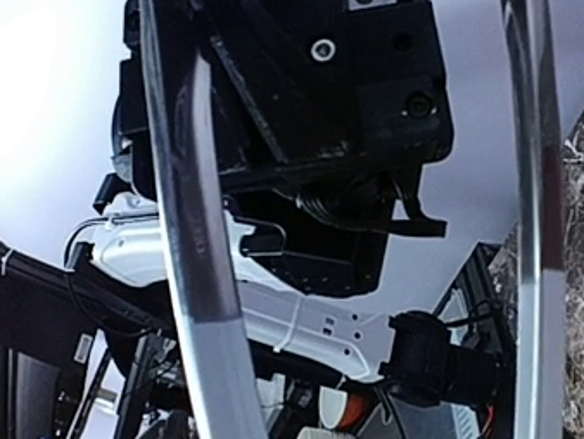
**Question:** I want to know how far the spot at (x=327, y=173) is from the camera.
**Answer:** 16.5 cm

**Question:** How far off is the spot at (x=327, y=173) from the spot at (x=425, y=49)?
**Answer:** 4.6 cm

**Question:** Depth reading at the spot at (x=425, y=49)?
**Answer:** 16.2 cm

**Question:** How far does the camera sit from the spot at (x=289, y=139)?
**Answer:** 14.9 cm

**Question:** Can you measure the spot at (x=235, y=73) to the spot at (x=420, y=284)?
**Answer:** 73.1 cm

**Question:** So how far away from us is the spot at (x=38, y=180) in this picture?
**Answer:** 76.2 cm

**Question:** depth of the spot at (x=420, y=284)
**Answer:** 82.3 cm

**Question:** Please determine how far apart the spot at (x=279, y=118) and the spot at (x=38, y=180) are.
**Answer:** 70.9 cm

